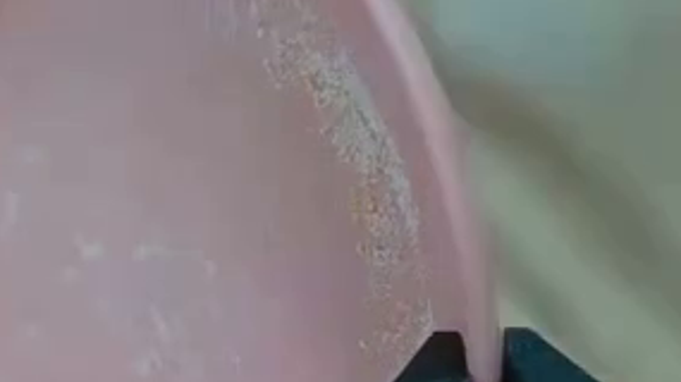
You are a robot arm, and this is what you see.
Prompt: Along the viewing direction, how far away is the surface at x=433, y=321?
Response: Around 11 centimeters

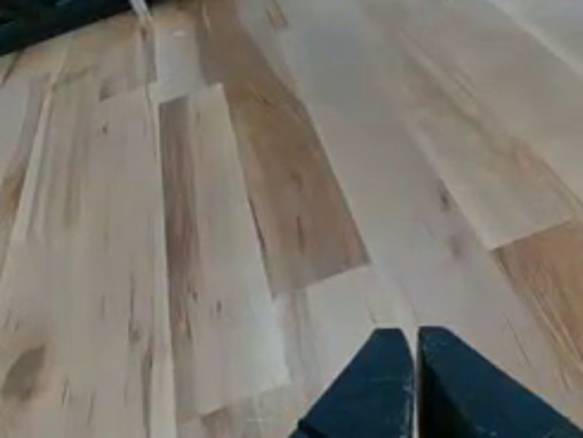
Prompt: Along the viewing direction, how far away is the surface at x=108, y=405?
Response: Around 30 centimeters

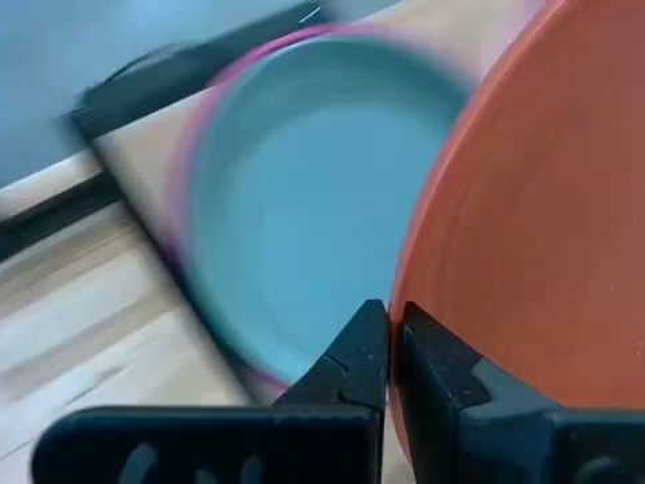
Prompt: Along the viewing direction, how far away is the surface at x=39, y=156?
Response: Around 36 centimeters

